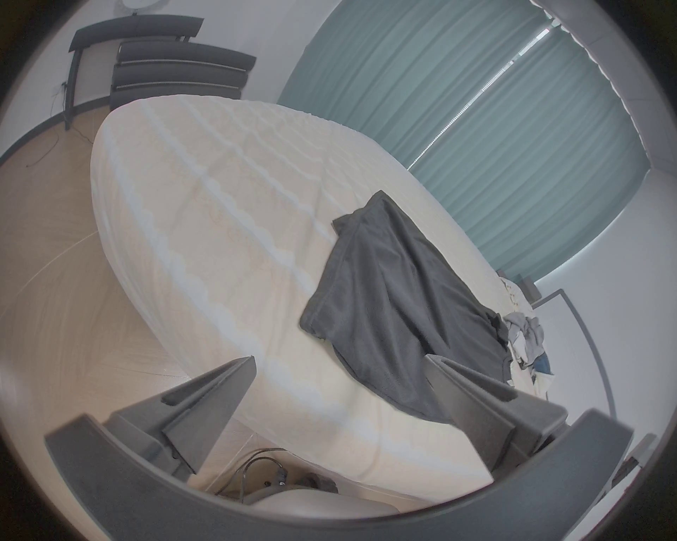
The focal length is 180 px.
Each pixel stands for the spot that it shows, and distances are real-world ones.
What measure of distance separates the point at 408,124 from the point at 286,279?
176.4 cm

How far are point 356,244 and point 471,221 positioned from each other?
5.646 feet

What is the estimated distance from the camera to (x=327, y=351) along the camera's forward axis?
0.138m

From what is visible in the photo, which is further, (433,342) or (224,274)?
(433,342)

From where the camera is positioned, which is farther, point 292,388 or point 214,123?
point 214,123

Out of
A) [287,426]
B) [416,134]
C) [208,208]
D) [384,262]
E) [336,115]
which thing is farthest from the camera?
[336,115]

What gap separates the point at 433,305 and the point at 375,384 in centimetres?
16.3

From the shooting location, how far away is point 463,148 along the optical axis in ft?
3.707

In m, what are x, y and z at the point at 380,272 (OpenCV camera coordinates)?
(0.049, 0.003, 0.205)

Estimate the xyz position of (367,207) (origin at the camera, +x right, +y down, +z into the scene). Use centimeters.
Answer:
(5.2, -11.1, 30.7)

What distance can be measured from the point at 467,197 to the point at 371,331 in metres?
1.732

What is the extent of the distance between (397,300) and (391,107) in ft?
5.870

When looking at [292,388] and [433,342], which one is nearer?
[292,388]

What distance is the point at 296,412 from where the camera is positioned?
108 millimetres

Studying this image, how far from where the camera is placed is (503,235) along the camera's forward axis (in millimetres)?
1297

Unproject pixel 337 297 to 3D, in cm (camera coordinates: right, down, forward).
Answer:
(0.0, 2.4, 16.2)

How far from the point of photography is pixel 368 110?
1.293m

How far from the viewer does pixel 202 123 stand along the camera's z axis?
19.8 centimetres

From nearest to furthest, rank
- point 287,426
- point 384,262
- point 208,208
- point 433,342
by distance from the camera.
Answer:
point 287,426, point 208,208, point 433,342, point 384,262

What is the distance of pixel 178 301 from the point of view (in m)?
0.103

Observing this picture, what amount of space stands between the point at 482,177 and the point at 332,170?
1.580 meters

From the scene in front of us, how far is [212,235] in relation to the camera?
0.135 metres

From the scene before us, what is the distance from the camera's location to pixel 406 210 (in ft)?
1.534
